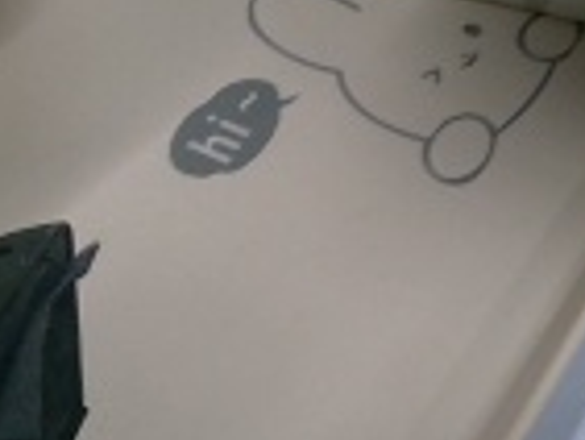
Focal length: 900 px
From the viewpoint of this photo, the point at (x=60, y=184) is 7.2 inches away.
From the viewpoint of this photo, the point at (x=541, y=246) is 7.3 inches away.
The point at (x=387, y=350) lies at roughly 6.6 inches from the camera.
